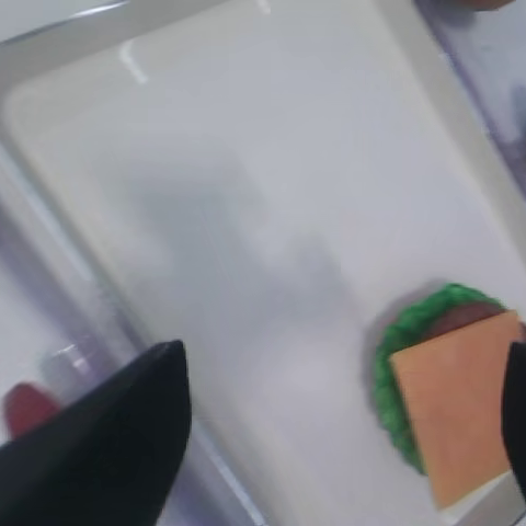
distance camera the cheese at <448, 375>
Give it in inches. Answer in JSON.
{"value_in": 11.3}

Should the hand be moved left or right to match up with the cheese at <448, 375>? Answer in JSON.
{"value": "right"}

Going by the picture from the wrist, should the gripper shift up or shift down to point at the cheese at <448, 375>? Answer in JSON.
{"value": "down"}

